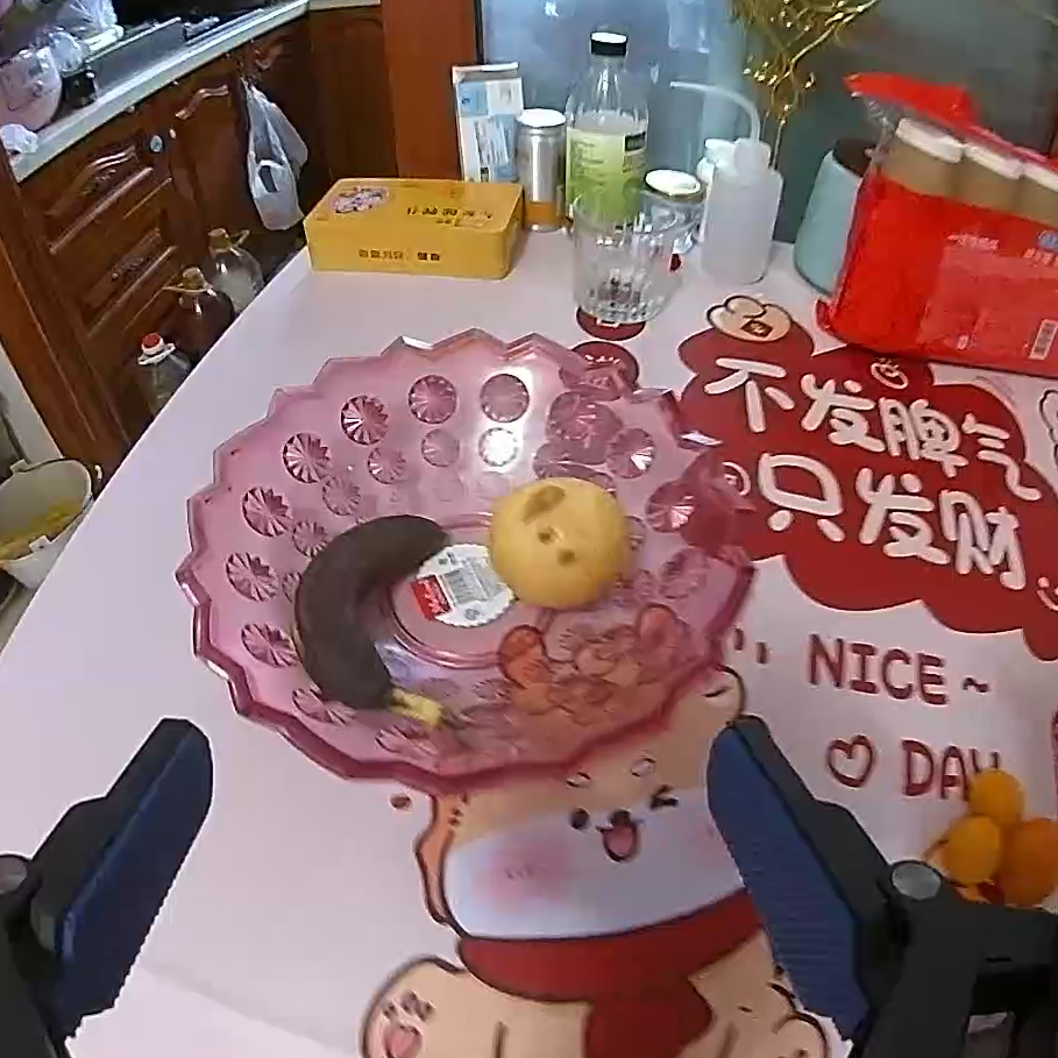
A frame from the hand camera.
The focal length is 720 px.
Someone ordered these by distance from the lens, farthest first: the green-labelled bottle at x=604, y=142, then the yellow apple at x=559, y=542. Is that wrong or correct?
Correct
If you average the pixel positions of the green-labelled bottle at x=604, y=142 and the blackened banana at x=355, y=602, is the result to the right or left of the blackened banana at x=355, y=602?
Right
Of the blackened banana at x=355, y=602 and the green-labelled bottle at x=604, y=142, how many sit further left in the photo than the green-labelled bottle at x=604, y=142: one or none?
One
